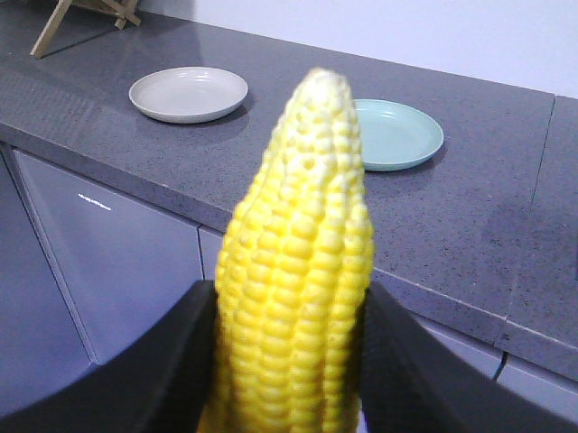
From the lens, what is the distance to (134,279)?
32.40 inches

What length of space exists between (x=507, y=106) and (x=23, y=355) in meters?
1.119

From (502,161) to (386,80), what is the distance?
1.050ft

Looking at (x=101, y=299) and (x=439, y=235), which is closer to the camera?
(x=439, y=235)

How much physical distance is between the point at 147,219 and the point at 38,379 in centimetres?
64.8

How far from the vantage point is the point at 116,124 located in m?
0.749

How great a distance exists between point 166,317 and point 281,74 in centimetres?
87.6

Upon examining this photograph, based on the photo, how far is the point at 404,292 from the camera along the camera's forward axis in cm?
48.8

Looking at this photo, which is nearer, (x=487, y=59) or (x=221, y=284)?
(x=221, y=284)

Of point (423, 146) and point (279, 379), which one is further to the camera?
point (423, 146)

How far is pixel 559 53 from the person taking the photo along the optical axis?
0.833 metres

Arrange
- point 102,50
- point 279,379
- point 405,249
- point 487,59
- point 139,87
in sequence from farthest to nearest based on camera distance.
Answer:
point 102,50
point 487,59
point 139,87
point 405,249
point 279,379

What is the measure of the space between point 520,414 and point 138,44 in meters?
1.124

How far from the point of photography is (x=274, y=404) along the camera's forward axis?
0.100 meters

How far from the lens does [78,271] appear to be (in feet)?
2.994

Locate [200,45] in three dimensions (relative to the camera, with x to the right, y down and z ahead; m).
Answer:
(-0.216, -0.368, 1.046)

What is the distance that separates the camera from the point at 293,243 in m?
0.101

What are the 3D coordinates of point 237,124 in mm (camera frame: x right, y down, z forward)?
(-94, -132, 754)

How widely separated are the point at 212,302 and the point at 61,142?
69.9cm

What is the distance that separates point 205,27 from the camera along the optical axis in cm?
115.6

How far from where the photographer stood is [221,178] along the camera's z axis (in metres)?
0.631

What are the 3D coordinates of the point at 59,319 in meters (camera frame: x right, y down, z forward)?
(-0.544, 0.272, 1.048)

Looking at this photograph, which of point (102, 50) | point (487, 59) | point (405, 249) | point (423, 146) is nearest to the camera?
point (405, 249)
